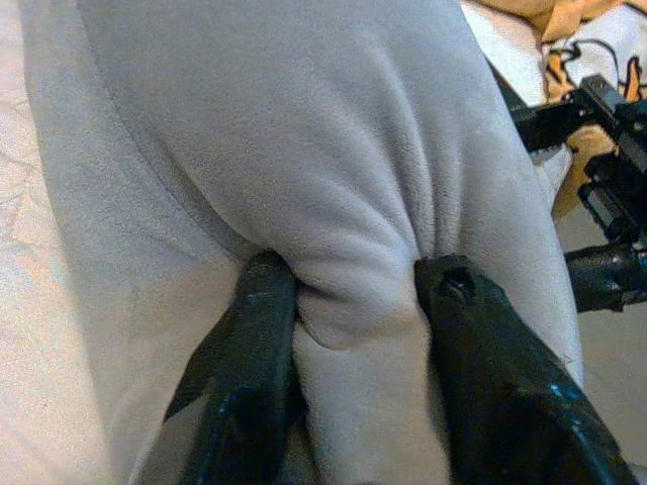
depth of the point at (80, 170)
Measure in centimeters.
11.6 centimeters
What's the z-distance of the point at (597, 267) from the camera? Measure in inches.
5.8 inches
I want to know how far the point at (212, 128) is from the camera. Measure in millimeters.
85 millimeters
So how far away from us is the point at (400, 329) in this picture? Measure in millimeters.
79 millimeters
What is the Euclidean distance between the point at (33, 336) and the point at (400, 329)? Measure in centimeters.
15.6 centimeters
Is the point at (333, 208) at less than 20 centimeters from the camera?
yep
